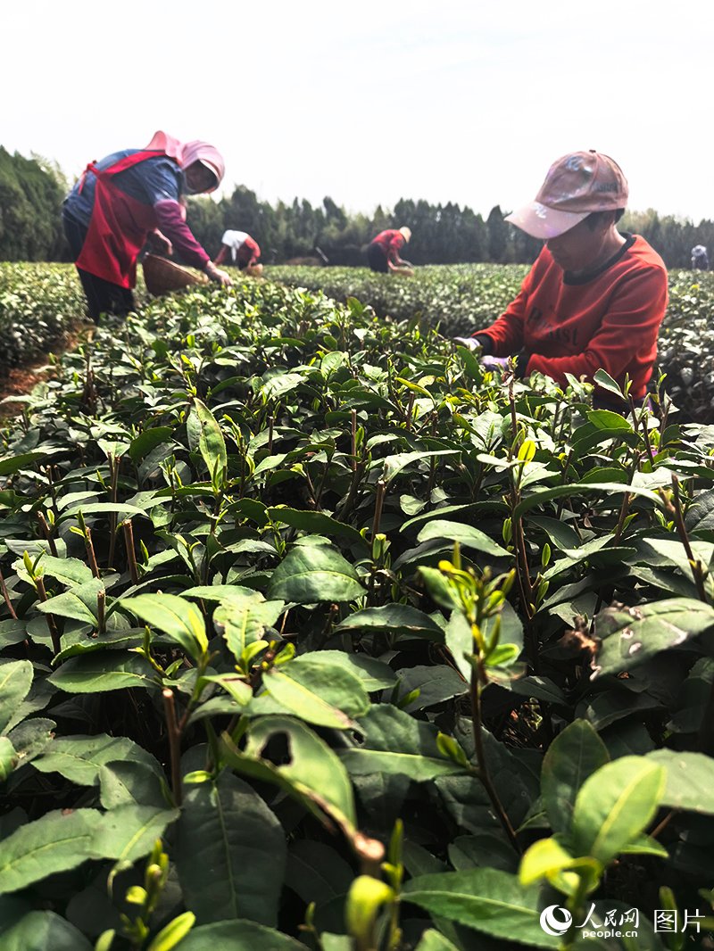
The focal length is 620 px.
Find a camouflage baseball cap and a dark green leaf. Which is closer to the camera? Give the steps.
Camouflage baseball cap: at (573, 194), depth: about 121.8 cm
Dark green leaf: at (230, 852), depth: about 37.0 cm
Comparison: 37.0 < 121.8
Closer: dark green leaf
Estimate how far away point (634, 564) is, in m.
0.465
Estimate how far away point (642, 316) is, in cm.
121.4
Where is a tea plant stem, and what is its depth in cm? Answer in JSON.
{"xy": [484, 763], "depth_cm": 37.4}
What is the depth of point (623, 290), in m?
1.241
